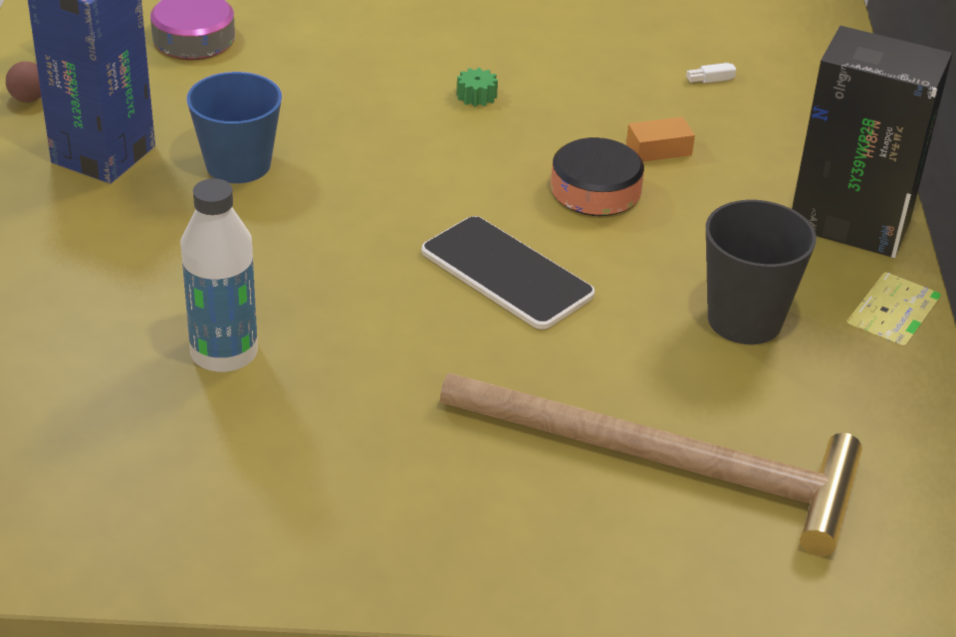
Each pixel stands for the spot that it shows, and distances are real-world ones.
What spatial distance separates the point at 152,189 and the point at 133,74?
0.349ft

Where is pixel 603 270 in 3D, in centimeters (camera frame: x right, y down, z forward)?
(11.1, -4.3, 153.3)

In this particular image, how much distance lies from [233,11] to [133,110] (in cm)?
23.8

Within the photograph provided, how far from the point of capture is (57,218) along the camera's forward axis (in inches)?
61.36

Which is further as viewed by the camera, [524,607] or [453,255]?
[453,255]

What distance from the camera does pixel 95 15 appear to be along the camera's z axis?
1492 millimetres

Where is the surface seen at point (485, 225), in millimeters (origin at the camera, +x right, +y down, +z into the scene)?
(7, -84, 1563)

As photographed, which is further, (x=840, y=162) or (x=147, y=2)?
(x=147, y=2)

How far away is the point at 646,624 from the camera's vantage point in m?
1.226

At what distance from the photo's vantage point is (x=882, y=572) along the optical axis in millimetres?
1272

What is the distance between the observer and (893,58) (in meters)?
1.482

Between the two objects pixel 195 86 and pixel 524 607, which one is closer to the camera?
pixel 524 607

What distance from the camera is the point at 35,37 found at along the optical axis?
153.4 centimetres

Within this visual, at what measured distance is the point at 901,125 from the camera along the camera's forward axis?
58.30 inches

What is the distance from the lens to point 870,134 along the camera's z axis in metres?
1.498

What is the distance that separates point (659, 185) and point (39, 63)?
0.579 meters

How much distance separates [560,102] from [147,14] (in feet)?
1.492
